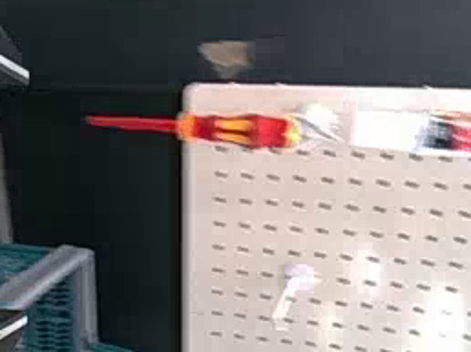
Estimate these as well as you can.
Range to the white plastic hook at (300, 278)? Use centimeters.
Approx. 45.6 cm
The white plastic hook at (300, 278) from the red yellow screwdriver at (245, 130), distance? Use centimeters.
Approx. 20.8 cm
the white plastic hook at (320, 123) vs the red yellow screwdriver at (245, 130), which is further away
The white plastic hook
